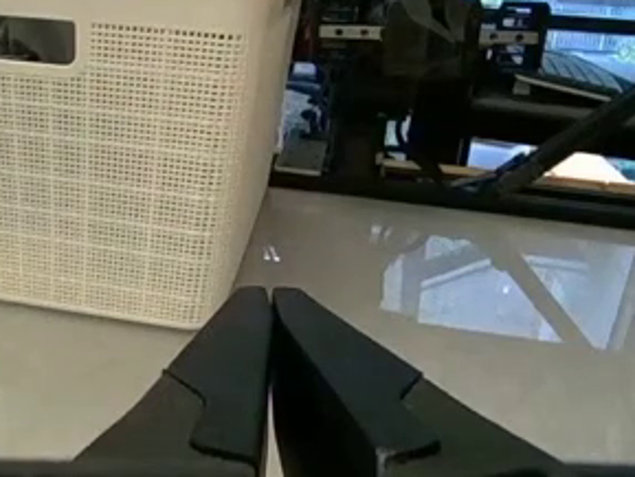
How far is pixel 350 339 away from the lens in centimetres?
8.7

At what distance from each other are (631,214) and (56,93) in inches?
23.93

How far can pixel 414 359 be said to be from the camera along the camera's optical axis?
1.590ft

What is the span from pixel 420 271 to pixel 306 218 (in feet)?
0.430

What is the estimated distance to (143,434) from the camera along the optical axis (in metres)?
0.062

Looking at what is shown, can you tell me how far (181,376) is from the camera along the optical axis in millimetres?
74

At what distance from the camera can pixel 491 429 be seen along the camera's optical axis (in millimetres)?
68

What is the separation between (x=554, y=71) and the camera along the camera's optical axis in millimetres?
1029

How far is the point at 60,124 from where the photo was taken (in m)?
0.409

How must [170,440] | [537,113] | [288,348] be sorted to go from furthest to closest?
[537,113] > [288,348] > [170,440]

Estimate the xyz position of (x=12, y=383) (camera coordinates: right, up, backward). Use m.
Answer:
(-0.177, -0.085, -0.394)

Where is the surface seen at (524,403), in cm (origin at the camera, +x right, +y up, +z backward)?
(11.8, -9.7, -45.4)

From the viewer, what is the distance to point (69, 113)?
40.5 centimetres

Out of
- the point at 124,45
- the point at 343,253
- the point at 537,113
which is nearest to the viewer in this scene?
the point at 124,45

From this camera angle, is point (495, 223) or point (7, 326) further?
point (495, 223)

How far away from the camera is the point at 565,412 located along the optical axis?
0.454 m

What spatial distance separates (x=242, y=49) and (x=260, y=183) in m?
0.207

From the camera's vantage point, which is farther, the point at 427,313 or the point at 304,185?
the point at 304,185

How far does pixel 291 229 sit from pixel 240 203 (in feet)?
0.671

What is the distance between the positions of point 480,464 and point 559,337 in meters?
0.503

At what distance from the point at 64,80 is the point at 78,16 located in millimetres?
39

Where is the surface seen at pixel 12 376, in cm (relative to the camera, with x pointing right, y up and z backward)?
(-17.9, -8.2, -39.8)

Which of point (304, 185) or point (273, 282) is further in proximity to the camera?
point (304, 185)
